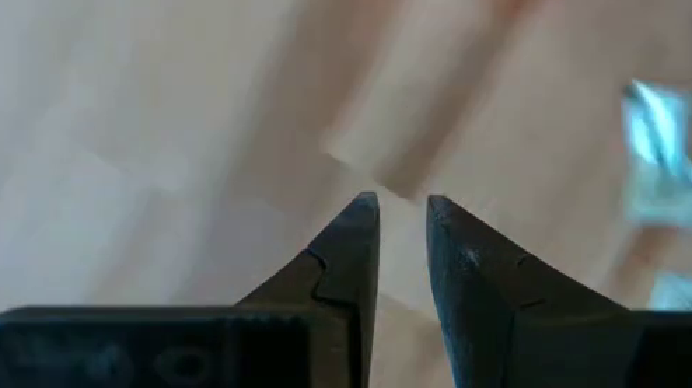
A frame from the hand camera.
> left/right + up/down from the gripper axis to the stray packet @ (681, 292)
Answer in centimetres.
12.8 centimeters to the right / 7.4 centimeters down.
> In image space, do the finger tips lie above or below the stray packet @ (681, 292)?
Above.
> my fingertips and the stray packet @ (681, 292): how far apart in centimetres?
16.2 centimeters.
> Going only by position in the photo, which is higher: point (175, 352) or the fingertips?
The fingertips.
